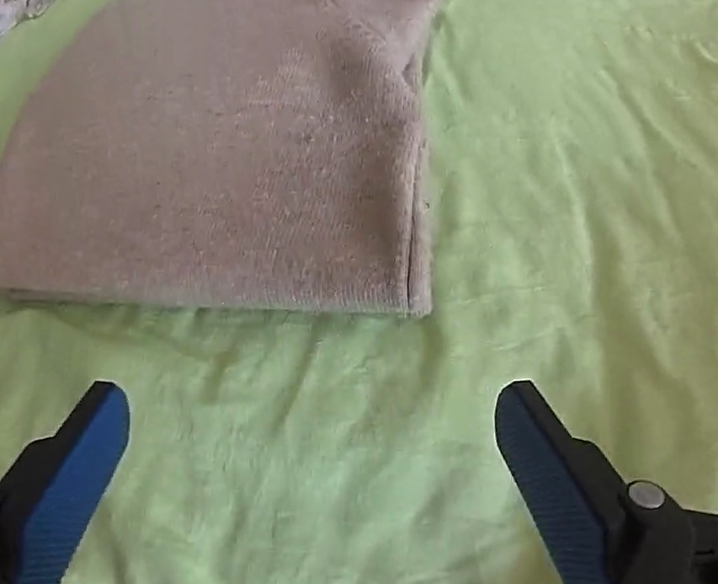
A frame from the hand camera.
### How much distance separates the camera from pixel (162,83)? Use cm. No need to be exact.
Approximately 23 centimeters

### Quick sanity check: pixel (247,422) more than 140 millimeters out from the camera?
Yes

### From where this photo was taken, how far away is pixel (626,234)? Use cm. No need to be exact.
Approximately 21 centimeters

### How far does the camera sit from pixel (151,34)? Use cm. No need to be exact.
Approximately 25 centimeters

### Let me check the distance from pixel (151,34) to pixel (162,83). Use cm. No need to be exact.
Approximately 5 centimeters

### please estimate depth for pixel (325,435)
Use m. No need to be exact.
Approximately 0.18 meters

